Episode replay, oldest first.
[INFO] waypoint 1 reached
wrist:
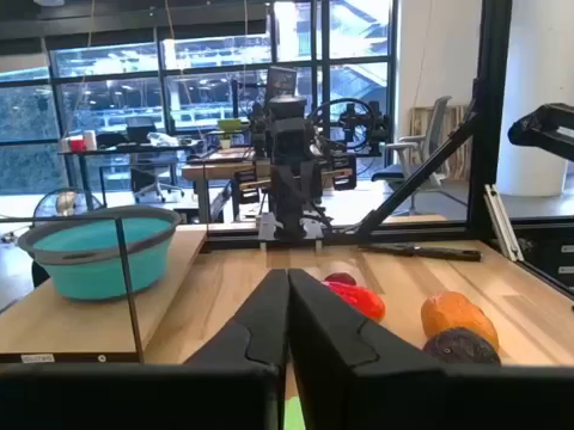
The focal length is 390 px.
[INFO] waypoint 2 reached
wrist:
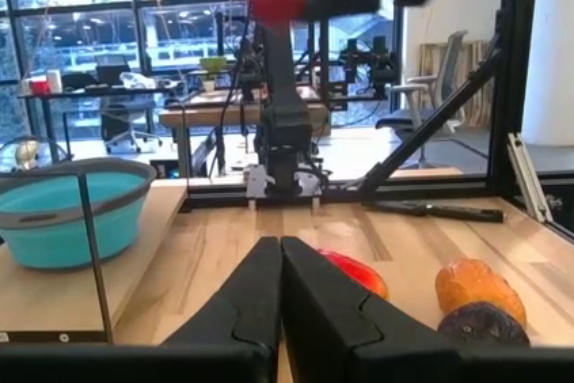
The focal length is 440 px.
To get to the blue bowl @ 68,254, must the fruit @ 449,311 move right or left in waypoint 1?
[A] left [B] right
A
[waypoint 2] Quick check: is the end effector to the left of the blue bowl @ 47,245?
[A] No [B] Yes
A
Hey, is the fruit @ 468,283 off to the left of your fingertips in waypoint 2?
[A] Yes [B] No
B
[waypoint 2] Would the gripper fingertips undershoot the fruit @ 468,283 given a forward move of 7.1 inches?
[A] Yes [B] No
A
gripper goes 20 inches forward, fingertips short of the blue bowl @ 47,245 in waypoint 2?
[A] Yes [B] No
B
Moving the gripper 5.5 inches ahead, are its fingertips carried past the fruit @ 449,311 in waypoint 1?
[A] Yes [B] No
B
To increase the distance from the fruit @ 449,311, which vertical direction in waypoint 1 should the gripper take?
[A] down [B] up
B
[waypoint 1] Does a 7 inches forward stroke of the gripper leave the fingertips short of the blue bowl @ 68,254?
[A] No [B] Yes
B
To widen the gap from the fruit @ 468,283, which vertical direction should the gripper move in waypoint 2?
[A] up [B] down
A
